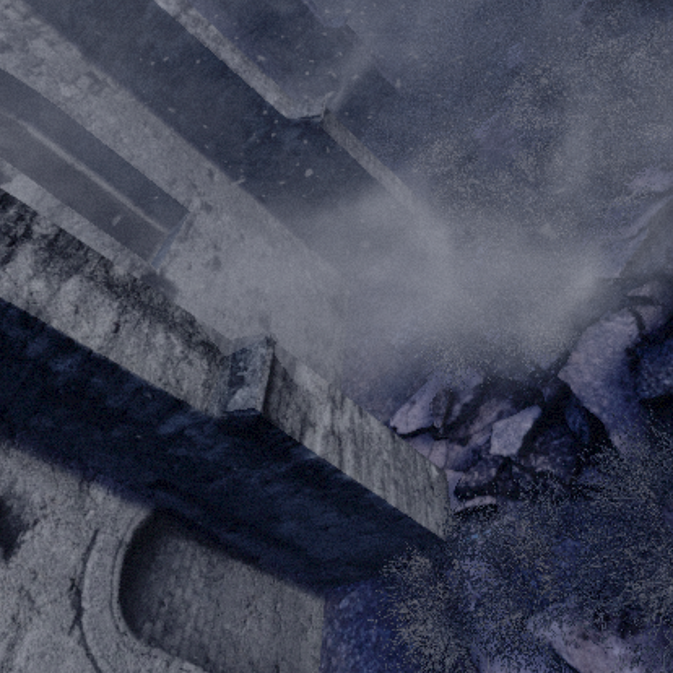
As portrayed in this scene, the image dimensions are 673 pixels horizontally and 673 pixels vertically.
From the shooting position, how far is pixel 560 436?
13.2 ft

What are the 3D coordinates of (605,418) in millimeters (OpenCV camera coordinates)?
(1766, 513, 3662)

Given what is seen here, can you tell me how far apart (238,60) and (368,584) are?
5.70 metres

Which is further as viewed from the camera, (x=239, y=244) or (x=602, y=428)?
(x=239, y=244)

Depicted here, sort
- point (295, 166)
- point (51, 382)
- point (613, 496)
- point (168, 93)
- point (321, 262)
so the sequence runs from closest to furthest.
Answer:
point (51, 382), point (613, 496), point (168, 93), point (295, 166), point (321, 262)

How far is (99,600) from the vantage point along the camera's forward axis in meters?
3.50

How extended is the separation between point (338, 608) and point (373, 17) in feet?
51.1

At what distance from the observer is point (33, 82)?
477cm

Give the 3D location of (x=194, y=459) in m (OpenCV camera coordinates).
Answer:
(-0.96, 0.80, 3.54)

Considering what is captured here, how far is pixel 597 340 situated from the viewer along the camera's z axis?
3.79 m

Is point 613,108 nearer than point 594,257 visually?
No

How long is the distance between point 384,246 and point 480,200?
1.81m

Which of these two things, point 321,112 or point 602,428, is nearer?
point 602,428

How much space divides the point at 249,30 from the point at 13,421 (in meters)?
8.56

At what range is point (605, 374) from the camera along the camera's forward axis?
372 centimetres

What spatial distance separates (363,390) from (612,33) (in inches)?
208

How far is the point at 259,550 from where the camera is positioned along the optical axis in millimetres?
4505

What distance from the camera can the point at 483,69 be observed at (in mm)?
7805

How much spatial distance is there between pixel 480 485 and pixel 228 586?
2.08 m

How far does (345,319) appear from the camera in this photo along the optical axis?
727 centimetres

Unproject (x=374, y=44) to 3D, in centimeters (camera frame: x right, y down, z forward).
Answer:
(118, -904, 1516)

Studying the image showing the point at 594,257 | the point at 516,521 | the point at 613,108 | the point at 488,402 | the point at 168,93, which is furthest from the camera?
the point at 168,93

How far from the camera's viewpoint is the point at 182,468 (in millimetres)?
3648
